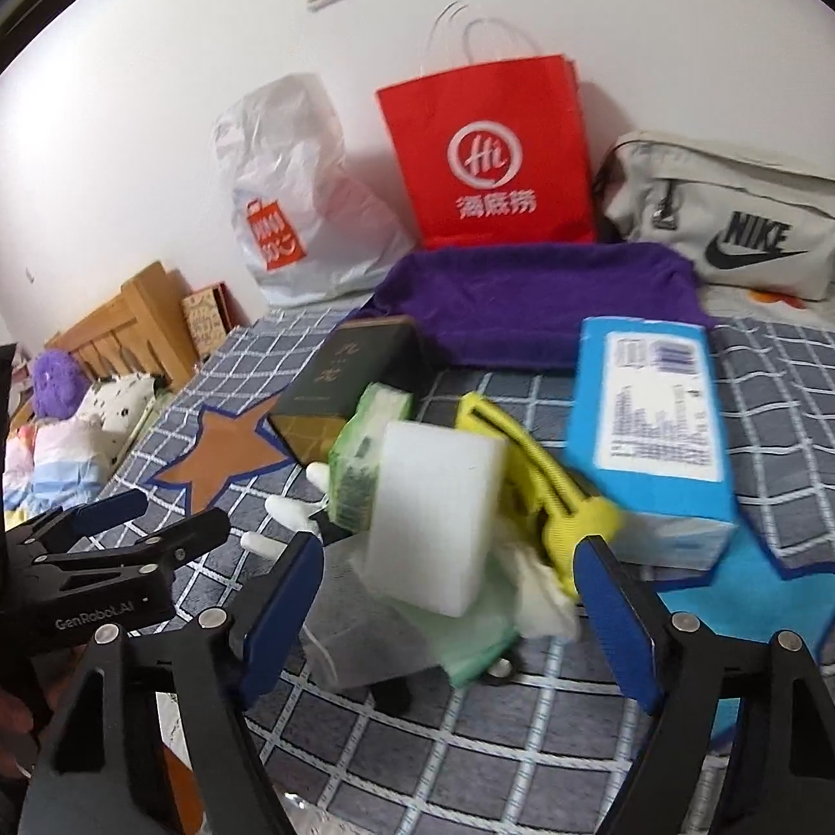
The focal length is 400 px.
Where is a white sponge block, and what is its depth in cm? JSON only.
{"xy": [437, 489], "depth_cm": 16.4}
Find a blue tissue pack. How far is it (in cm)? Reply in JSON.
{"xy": [646, 439], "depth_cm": 18.1}
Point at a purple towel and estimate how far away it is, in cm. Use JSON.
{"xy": [509, 307], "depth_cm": 39.9}
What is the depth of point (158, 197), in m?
0.62
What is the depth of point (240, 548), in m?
0.26
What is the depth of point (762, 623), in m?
0.14
